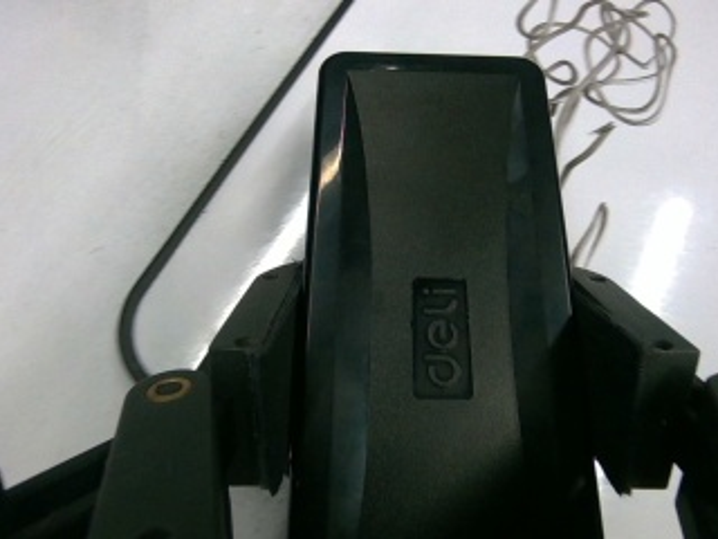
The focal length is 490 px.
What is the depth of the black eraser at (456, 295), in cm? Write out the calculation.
Physical size ≈ 4.2 cm
Edges: (308, 295), (568, 295)
Apparent size = 568 - 308 = 260 px
Distance = focal length · physical size / apparent size = 490 · 4.2 / 260 = 7.9 cm
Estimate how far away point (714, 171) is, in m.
0.129
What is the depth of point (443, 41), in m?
0.142
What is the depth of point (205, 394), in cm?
6.2
